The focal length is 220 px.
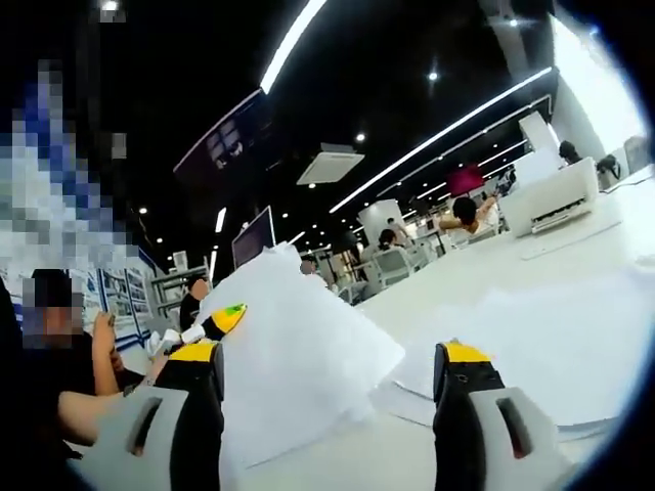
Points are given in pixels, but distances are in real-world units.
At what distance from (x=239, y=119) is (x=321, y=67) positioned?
1804 mm

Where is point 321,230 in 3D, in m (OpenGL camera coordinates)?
(-0.150, 0.438, -5.262)

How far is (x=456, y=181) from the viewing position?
2701 mm

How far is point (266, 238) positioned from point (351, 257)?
4.153 meters

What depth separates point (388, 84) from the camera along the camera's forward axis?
6.980 ft

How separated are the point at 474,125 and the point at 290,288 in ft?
16.732

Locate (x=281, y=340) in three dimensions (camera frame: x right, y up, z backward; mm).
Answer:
(-44, -89, -193)

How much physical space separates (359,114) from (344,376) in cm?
322.6

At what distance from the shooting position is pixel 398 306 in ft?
1.444

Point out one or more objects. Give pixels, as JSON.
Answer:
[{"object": "bench", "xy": [572, 256]}]

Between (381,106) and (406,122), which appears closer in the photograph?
(381,106)

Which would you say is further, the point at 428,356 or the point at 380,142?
the point at 380,142

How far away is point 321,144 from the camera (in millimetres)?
2977

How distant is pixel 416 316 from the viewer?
1.079ft

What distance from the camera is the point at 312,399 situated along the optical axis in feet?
0.445

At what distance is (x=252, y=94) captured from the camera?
0.629m

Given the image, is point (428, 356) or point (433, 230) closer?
point (428, 356)

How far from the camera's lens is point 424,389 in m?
0.138
